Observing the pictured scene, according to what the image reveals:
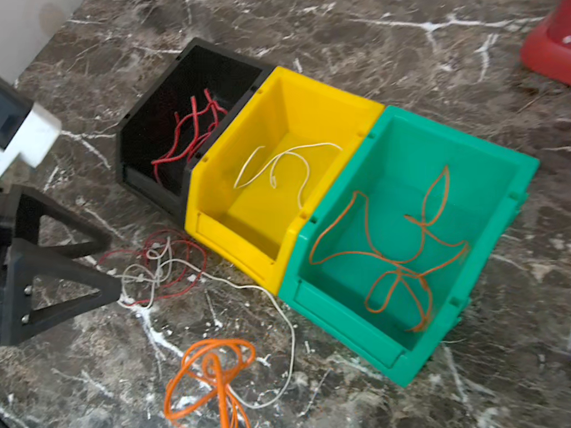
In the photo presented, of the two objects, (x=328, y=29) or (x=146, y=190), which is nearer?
(x=146, y=190)

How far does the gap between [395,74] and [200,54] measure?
23.1 centimetres

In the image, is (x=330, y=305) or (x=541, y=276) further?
(x=541, y=276)

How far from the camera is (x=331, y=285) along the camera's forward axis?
0.359 m

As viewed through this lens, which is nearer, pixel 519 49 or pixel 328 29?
pixel 519 49

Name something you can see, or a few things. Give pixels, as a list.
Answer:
- orange cable (211,368)
- green bin (349,310)

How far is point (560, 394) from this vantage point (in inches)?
12.00

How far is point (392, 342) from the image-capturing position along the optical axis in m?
0.291

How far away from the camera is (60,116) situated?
54.1 cm

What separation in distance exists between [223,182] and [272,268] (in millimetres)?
108

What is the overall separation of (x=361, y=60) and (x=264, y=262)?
29.0 cm

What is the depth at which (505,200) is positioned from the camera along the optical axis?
298 mm

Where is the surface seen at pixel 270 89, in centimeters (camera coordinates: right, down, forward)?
(-1.9, -11.6, 38.8)

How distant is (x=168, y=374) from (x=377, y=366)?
19.2 cm

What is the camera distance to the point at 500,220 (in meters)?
0.292

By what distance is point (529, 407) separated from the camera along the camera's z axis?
0.302 meters

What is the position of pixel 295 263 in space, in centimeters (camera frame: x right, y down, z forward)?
(0.6, 4.0, 31.4)

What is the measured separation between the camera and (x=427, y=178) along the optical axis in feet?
1.229
